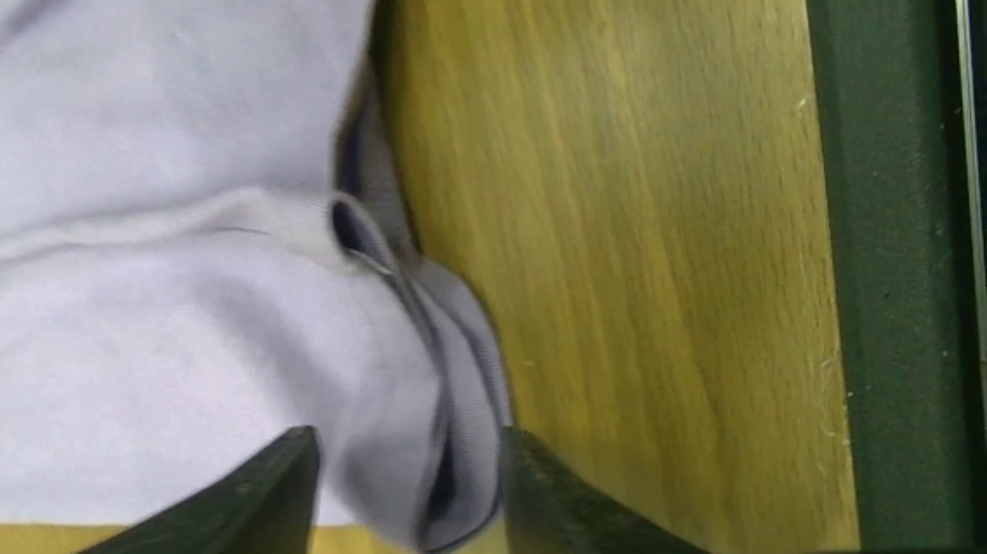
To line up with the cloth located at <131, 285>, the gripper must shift left.
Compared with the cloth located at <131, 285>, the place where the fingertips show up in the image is lower.
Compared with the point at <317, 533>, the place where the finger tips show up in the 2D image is higher.
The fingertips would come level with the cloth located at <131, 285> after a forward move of 7 centimetres.
